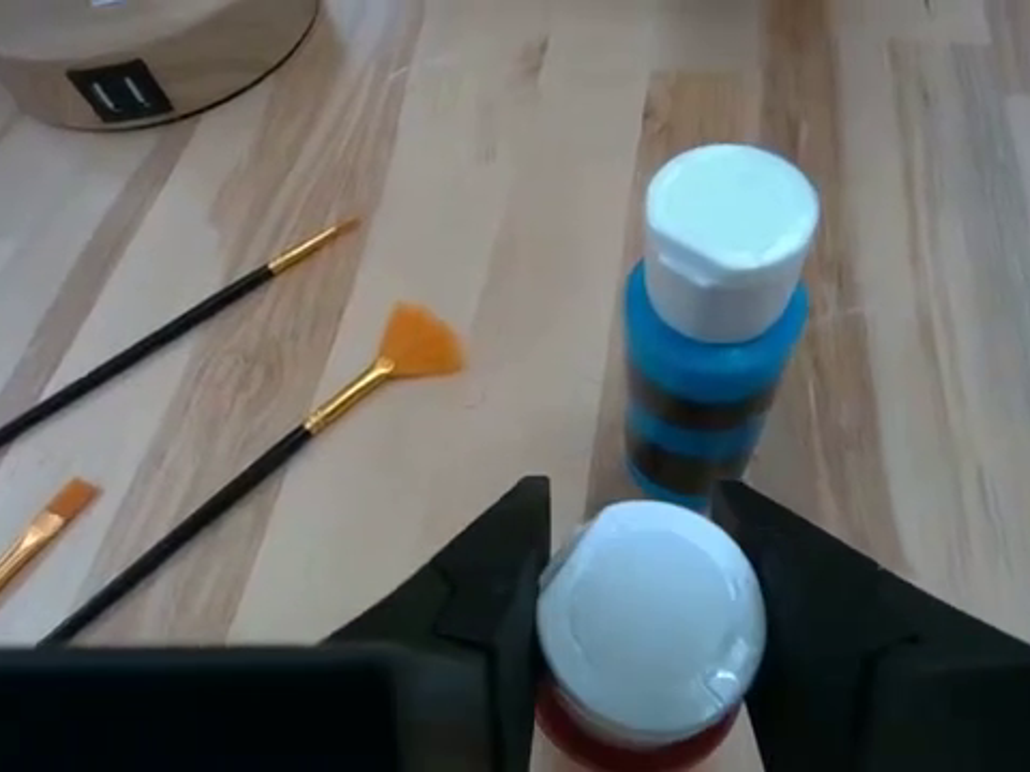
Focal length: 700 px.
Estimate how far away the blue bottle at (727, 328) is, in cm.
12.5
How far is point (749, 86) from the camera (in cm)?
26.6
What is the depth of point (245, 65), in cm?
28.1
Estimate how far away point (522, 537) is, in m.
0.08
